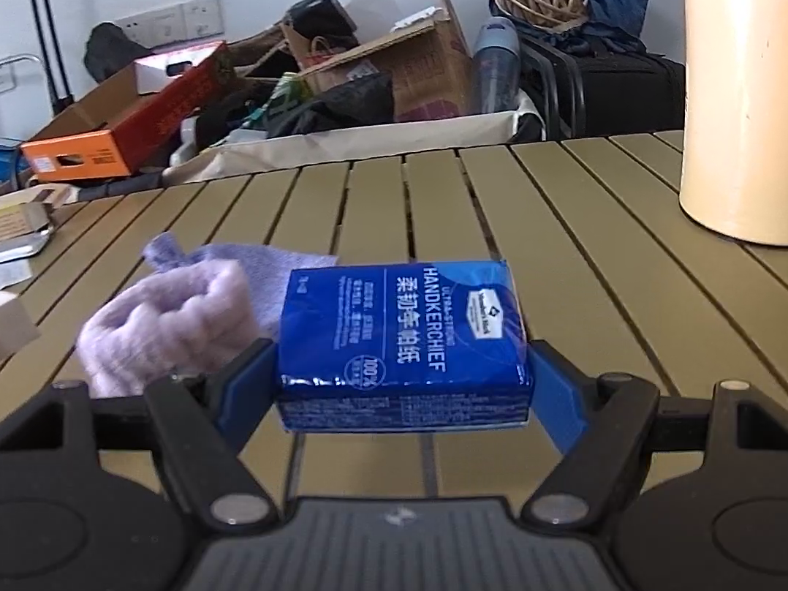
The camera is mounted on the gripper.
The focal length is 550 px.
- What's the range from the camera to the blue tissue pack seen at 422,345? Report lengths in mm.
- around 136 mm
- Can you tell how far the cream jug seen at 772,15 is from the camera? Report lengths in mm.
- around 275 mm
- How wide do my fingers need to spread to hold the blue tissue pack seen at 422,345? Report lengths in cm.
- around 6.4 cm
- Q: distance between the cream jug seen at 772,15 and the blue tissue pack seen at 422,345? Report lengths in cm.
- around 31.8 cm
